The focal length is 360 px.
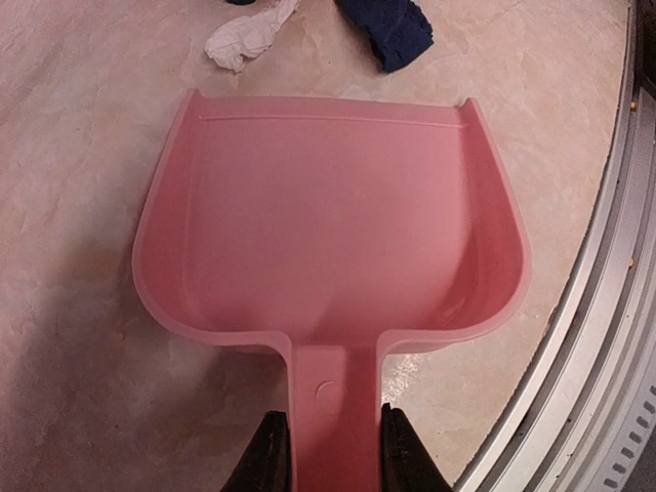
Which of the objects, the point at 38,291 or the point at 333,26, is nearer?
the point at 38,291

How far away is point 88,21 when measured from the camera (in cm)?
17.4

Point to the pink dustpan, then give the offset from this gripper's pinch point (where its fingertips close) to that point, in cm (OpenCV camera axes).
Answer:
(328, 224), offset (-0.1, -5.9, 5.1)

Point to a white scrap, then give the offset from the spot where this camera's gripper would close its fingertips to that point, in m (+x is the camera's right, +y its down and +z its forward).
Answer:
(251, 31), offset (-0.041, -0.162, 0.067)

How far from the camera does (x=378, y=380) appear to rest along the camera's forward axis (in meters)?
0.09

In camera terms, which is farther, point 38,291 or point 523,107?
point 523,107

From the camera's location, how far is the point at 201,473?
0.14 meters

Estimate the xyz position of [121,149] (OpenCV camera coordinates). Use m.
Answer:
(-0.107, -0.050, 0.162)

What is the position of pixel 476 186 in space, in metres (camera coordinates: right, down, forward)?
(0.065, -0.027, 0.150)

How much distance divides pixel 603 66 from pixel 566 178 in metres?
0.12

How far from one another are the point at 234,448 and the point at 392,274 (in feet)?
0.35

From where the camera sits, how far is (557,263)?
165 millimetres

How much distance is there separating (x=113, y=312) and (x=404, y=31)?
0.688ft

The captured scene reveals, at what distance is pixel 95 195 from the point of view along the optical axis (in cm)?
15.7

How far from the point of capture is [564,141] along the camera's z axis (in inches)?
6.96

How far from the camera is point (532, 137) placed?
175 mm

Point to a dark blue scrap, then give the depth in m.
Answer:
(385, 29), 0.173 m

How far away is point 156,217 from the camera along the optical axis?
4.84 inches

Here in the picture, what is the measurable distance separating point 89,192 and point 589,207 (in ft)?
0.90

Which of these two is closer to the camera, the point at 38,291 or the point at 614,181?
the point at 38,291
